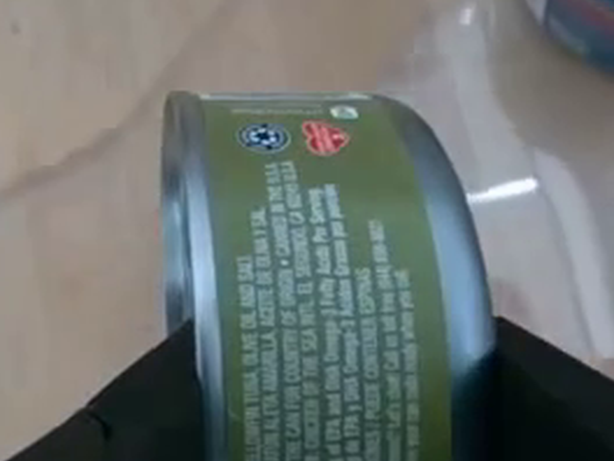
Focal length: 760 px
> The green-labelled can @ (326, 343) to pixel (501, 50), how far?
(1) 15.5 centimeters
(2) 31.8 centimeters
1
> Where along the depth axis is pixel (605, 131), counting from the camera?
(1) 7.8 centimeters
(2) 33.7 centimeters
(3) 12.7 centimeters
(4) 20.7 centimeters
4
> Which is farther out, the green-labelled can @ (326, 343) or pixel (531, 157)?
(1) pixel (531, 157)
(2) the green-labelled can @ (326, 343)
1
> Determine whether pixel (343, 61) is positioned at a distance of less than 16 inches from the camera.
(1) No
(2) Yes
2
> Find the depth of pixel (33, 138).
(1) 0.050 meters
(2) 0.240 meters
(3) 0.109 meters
2
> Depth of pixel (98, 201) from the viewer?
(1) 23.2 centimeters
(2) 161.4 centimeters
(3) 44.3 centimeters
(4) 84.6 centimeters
1
